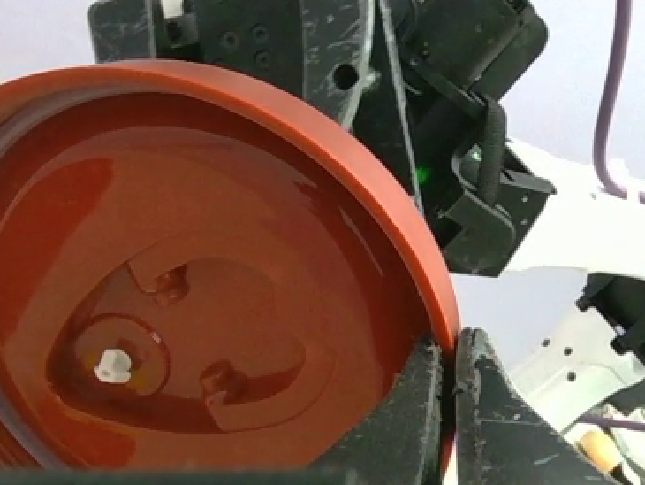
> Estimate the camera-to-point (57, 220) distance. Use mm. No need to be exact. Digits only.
164
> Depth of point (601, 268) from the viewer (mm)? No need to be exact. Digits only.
438
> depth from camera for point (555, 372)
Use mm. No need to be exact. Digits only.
537
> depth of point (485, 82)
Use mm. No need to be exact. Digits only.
330
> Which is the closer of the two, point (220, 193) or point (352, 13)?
point (220, 193)
